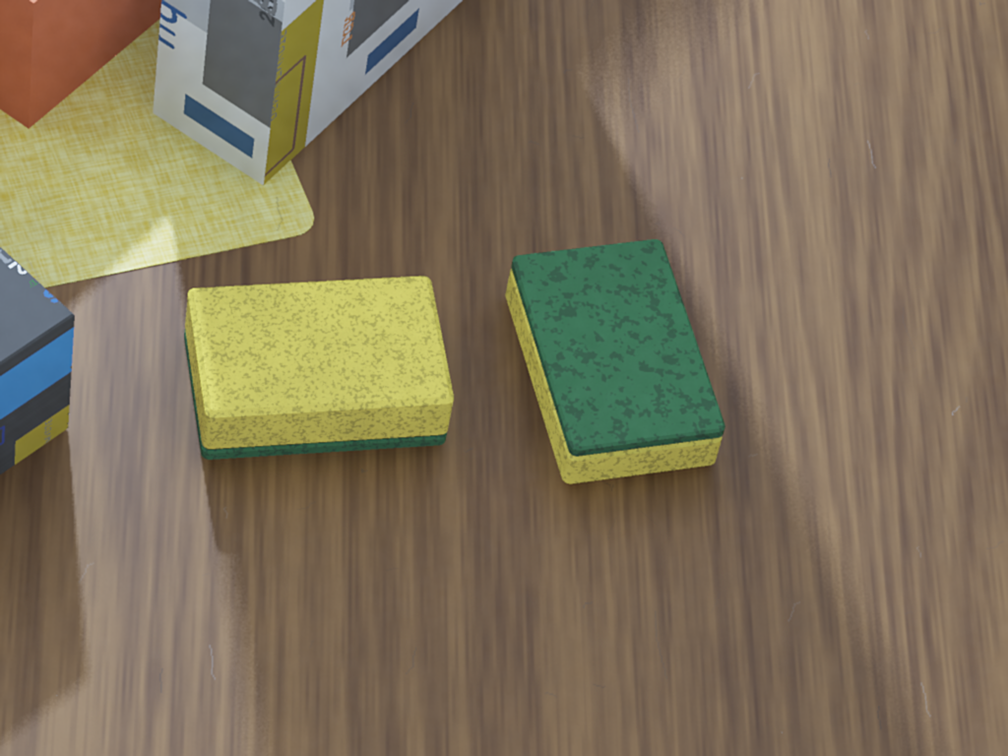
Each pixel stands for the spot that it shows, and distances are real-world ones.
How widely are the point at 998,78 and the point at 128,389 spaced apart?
0.408 metres

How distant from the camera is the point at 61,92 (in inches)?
60.41

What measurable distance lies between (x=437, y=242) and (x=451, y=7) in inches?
4.89

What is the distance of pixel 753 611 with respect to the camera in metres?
1.432

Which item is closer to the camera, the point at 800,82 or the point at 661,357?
the point at 661,357

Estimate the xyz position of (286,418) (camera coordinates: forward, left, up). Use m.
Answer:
(1.429, 0.082, -0.015)

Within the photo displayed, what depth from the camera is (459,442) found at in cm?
146.3

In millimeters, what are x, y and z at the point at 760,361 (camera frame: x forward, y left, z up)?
(1505, -101, 6)

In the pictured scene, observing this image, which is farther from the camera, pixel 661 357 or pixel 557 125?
pixel 557 125

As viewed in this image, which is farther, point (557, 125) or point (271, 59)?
point (557, 125)

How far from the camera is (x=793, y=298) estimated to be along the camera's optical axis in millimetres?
1526

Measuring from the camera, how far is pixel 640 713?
1.399m

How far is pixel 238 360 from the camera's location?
1435 mm

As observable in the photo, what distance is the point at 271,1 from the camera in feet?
4.737

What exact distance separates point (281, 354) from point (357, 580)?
9.2cm

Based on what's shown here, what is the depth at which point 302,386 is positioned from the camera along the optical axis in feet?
4.698

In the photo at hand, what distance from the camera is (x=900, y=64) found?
161.0 centimetres

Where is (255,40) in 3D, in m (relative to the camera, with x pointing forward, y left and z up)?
(1.466, 0.096, 0.130)

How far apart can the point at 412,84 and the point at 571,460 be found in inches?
8.18

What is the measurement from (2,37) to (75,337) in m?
0.126

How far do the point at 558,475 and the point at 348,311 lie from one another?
0.335ft
